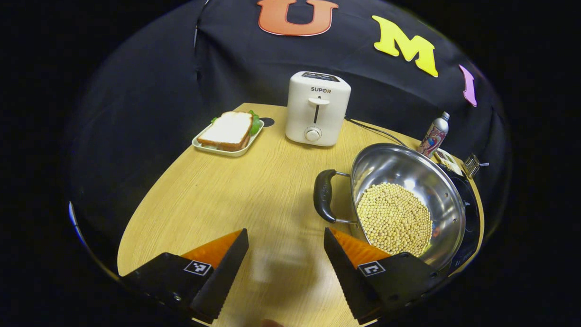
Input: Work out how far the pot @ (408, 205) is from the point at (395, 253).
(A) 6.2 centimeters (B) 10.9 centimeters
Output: B
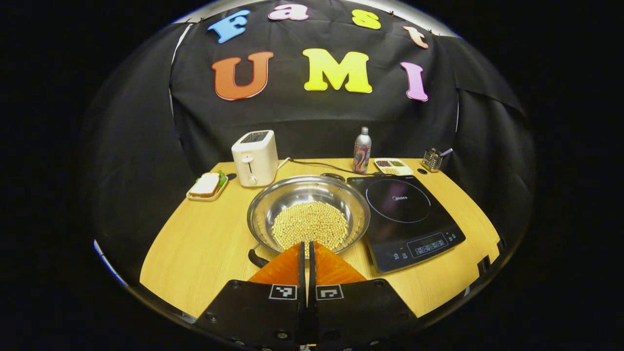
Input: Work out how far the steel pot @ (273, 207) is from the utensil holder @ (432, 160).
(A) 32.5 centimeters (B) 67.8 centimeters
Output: B
